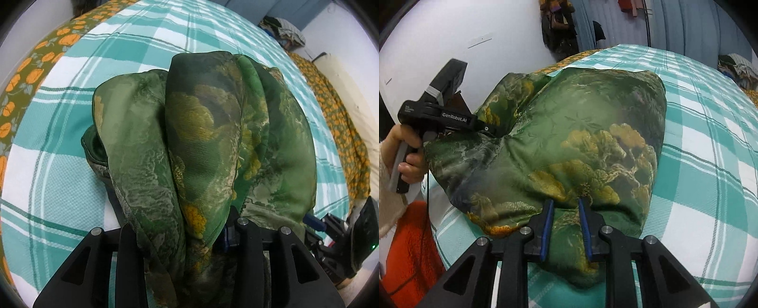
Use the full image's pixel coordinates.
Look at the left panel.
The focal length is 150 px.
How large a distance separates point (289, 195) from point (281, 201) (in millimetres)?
12

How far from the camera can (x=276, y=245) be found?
0.205 feet

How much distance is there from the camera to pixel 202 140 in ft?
0.24

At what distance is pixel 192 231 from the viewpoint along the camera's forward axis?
0.07 meters

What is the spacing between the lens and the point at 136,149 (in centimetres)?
7.6

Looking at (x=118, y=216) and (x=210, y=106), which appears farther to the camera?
(x=118, y=216)

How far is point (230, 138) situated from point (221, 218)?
0.04 metres

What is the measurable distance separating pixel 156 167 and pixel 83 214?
0.10 metres

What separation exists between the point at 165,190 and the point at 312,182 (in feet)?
0.54

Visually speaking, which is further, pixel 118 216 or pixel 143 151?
pixel 118 216

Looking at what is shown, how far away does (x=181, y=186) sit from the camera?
76 millimetres

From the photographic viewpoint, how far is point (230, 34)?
41.4cm

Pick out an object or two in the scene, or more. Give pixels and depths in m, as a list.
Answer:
- teal checked bedspread (71, 180): 0.112 m
- green printed garment (201, 147): 0.072 m

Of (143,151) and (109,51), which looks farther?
(109,51)

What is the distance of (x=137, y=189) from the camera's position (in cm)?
7.0

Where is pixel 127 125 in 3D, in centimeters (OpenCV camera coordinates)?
(-3.5, -1.8, 7.8)

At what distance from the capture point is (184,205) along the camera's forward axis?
0.248ft

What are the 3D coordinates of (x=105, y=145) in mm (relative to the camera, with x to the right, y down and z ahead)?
(-46, -6, 72)
